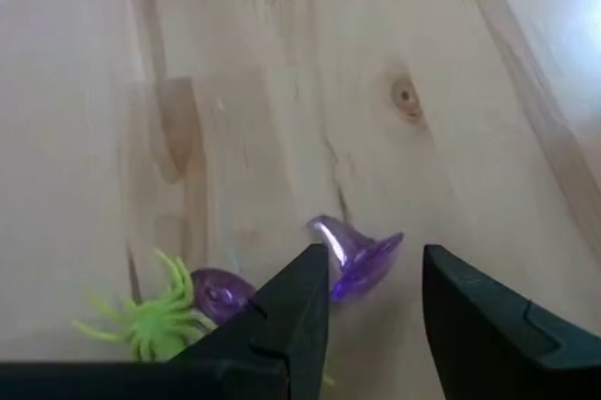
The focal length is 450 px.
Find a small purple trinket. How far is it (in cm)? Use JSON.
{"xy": [364, 256], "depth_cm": 11.6}
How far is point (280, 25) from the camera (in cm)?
14.2
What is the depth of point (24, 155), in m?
0.117
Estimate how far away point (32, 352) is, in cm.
10.0
